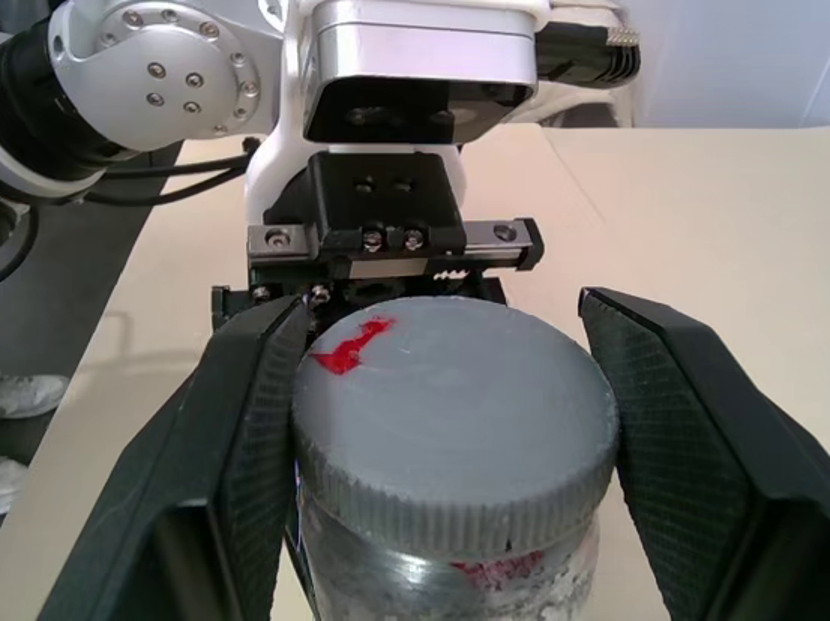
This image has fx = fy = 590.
Operator: For this image, determine the depth of the grey lid @ <448, 419>.
A. 4.1cm
B. 15.3cm
C. 7.9cm
D. 2.2cm
Robot: C
Operator: Can I get the width of the grey lid @ <448, 419>?
A. 0.9cm
B. 4.3cm
C. 2.6cm
D. 1.5cm
Robot: B
